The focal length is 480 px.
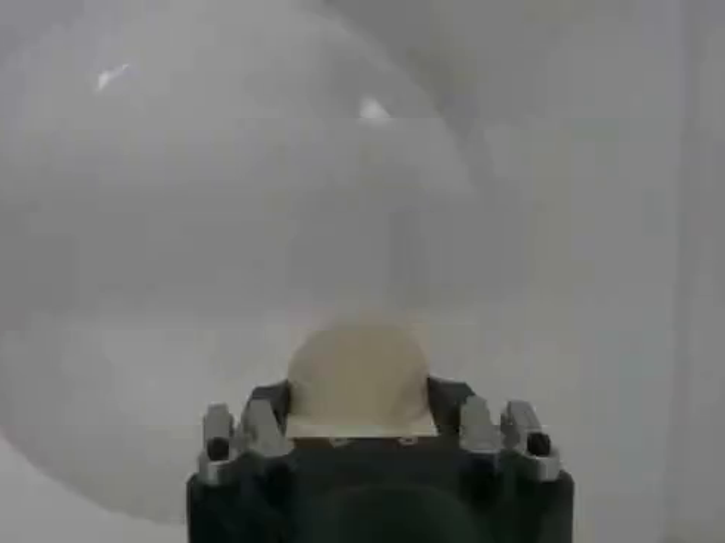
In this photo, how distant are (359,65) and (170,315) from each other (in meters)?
0.184

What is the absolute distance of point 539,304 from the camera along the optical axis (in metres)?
0.354

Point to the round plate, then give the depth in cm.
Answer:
(160, 264), 27.4 cm

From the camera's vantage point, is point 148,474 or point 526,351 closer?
point 148,474

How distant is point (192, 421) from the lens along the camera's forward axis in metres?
0.280

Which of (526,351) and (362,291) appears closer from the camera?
(362,291)

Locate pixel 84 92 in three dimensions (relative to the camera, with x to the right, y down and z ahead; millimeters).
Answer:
(-149, -96, 251)

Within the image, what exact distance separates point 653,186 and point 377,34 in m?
0.240

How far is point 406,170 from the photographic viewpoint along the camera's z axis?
0.999 ft

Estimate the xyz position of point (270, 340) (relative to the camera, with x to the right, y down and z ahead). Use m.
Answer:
(-0.057, 0.042, 0.294)

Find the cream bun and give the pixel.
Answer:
[361,379]

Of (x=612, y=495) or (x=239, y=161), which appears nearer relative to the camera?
(x=239, y=161)

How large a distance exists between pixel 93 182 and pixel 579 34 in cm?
34.4

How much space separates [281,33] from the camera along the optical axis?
0.899ft

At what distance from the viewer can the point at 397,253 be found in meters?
0.311

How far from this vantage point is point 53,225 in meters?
0.255

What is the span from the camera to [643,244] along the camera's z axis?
0.378 m

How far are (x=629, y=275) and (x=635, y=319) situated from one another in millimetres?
35

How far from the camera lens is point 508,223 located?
0.345 metres
